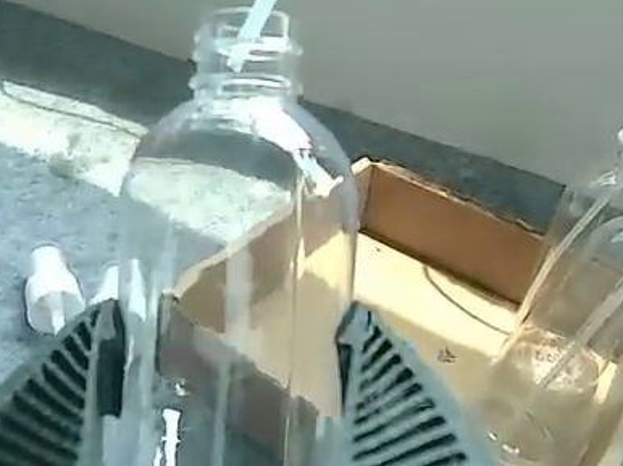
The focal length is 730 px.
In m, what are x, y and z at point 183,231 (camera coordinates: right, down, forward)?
(-0.022, 0.000, 0.124)

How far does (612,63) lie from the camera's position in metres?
0.421

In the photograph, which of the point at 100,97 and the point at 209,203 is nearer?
the point at 209,203

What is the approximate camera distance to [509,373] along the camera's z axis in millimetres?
321

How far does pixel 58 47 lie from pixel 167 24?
84mm

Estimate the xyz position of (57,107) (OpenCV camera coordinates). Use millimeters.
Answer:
(-165, -81, 457)

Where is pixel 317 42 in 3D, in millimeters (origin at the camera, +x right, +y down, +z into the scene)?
(4, -130, 490)

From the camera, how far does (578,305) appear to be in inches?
11.87

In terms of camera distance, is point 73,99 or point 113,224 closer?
point 113,224

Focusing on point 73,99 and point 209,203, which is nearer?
point 209,203

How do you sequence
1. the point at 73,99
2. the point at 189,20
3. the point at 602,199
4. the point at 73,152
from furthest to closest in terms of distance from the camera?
1. the point at 189,20
2. the point at 73,99
3. the point at 73,152
4. the point at 602,199

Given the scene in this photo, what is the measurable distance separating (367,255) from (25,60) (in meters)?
0.301

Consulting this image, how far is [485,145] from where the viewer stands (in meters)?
0.477

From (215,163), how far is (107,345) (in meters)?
0.035

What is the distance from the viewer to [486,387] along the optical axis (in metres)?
0.312

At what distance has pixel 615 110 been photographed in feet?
1.422

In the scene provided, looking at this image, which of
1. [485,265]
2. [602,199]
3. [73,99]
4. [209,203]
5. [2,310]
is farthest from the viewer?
[73,99]

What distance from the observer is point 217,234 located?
123 millimetres

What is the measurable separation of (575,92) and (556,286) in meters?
0.177

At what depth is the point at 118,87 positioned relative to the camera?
1.609 feet

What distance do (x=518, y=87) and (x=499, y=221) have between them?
136mm

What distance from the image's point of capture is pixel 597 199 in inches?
11.13

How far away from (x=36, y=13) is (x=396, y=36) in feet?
1.012
